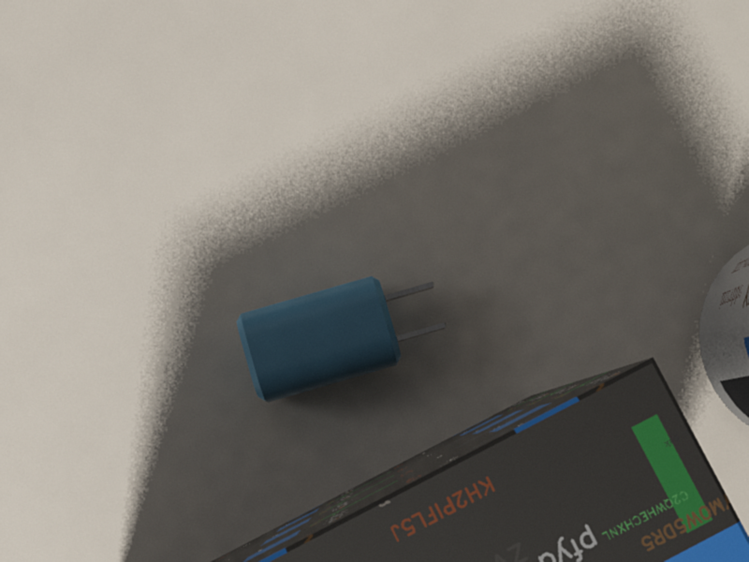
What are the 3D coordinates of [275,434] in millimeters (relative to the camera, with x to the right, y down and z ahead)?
(-30, 47, 481)

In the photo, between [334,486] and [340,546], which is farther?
[334,486]

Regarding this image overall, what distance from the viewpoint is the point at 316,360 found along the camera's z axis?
0.46m

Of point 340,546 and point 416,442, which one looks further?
point 416,442

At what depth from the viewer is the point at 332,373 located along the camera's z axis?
458 millimetres

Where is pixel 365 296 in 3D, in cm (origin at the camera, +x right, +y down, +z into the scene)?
(-0.3, 0.5, 45.8)

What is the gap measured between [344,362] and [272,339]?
2.2cm

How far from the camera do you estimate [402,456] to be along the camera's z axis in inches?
18.92

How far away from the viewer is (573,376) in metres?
0.48

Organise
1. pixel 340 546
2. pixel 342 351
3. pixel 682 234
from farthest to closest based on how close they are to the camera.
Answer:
pixel 682 234, pixel 342 351, pixel 340 546

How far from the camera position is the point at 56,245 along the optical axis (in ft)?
1.60

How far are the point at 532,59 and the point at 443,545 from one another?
0.841 feet

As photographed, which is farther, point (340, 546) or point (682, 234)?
point (682, 234)

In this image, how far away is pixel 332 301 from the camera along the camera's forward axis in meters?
0.46

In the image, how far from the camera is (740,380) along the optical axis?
0.44 m

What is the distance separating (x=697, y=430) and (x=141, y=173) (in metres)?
0.19

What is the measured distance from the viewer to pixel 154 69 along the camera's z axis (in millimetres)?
493

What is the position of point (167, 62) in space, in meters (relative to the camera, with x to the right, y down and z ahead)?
(-0.065, -0.069, 0.493)

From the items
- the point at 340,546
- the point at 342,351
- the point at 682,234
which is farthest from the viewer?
the point at 682,234

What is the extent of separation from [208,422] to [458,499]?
0.22m

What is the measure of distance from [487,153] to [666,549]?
0.24 m

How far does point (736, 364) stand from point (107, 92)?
20.9 centimetres

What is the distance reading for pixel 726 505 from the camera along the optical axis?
268 millimetres
